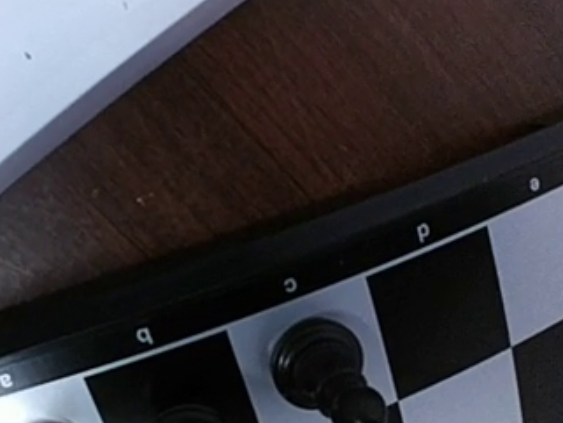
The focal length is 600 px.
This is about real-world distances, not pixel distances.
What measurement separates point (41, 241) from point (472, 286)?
9.9 cm

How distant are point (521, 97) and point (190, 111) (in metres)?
0.09

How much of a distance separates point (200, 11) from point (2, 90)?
0.05 meters

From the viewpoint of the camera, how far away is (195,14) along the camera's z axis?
0.10 metres

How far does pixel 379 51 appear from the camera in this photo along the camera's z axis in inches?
5.49

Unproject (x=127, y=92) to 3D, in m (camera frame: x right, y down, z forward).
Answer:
(-0.034, -0.027, 0.127)

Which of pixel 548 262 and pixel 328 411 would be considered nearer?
pixel 328 411

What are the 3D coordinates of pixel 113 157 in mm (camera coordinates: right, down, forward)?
(-37, -12, 128)

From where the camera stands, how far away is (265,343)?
0.12m

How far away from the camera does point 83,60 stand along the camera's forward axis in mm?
86

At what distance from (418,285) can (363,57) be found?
0.179 feet

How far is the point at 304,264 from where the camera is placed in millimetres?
123

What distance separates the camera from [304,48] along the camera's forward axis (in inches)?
5.33

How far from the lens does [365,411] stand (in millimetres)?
95

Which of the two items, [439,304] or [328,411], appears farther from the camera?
[439,304]

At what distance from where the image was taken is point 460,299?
0.13 m

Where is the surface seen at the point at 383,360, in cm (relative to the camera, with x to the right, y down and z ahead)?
(2.3, 3.3, 13.0)

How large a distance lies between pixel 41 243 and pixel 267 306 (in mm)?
53

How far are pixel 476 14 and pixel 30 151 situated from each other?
11.4 centimetres

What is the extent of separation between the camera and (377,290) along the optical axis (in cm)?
12.8
